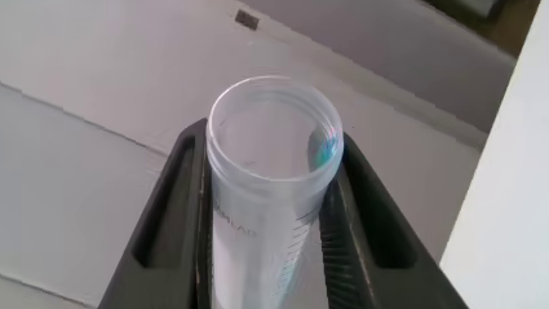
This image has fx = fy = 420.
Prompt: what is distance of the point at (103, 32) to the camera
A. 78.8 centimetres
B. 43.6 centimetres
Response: A

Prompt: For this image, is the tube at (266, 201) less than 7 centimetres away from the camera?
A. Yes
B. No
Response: B

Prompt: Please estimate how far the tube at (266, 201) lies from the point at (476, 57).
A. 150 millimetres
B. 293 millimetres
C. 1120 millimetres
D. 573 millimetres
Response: C

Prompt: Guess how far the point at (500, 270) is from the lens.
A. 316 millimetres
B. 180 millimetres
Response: A

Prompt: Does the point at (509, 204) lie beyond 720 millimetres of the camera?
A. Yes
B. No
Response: B

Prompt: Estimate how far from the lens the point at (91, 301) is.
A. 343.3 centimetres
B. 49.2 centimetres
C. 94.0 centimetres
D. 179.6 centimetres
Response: C

